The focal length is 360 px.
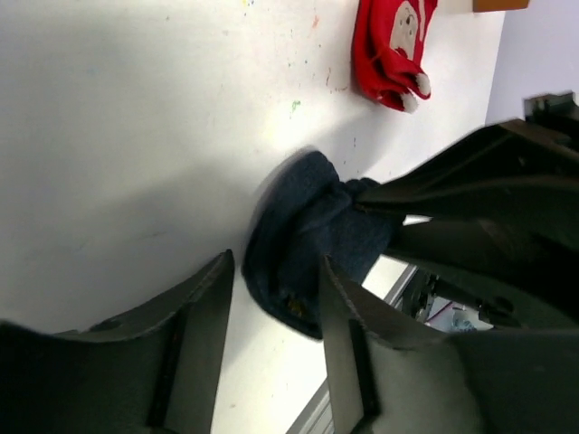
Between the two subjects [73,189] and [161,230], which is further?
[161,230]

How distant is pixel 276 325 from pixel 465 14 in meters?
0.35

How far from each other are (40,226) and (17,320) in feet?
0.08

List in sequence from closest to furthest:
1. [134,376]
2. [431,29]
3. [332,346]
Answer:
[134,376]
[332,346]
[431,29]

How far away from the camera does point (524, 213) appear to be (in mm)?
117

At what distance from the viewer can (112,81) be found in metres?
0.10

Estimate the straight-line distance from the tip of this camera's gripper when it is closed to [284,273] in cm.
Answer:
1.0

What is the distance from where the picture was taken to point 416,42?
0.769ft

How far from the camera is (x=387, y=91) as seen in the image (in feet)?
0.71

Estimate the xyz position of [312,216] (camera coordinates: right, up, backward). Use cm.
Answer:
(1.1, 0.1, -16.7)

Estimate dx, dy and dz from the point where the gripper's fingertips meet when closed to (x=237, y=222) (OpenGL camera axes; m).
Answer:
(-0.016, 0.016, -0.004)

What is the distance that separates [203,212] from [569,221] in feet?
0.40

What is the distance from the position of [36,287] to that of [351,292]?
0.09 metres

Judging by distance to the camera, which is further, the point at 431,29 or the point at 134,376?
the point at 431,29

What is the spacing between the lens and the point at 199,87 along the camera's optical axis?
0.397 ft

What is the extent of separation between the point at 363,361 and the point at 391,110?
230 millimetres

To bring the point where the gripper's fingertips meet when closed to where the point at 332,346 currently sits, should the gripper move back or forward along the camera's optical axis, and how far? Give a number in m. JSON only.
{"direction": "back", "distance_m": 0.046}

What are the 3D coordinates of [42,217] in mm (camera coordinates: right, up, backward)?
(-64, 0, -91)

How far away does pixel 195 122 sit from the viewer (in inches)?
4.85

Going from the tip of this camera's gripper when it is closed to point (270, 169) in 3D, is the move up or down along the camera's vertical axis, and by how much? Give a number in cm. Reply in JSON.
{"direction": "up", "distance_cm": 4.0}

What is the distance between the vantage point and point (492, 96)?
0.59 metres

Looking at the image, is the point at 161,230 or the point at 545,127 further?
the point at 545,127

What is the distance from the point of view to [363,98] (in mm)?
218

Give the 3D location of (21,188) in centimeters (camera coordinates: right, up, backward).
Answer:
(-6.5, 0.8, -8.6)

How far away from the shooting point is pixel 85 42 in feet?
0.29

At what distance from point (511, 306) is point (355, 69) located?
145 millimetres

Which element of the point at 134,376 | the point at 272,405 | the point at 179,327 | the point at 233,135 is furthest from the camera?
the point at 272,405
